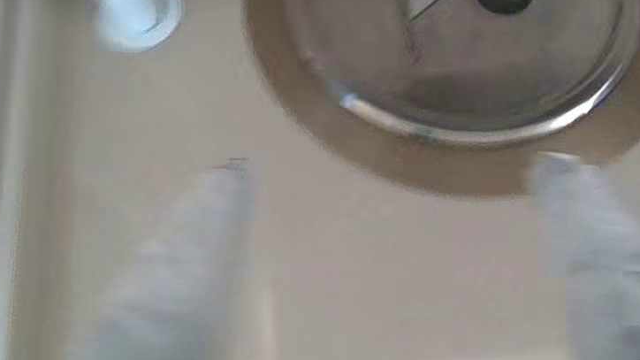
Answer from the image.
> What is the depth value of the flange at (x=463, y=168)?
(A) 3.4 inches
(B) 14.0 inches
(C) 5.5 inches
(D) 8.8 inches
(B)
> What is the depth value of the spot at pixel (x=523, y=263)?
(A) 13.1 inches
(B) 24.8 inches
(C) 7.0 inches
(A)
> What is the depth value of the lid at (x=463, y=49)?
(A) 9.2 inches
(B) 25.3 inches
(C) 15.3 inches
(C)
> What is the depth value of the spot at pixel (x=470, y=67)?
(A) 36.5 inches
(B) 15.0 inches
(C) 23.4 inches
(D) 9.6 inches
(B)
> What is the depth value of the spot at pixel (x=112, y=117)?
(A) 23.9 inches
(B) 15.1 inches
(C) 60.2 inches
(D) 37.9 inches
(B)
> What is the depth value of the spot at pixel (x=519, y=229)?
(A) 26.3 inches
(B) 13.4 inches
(B)
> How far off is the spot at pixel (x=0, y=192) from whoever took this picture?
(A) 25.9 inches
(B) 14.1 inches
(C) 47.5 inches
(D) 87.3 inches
(B)
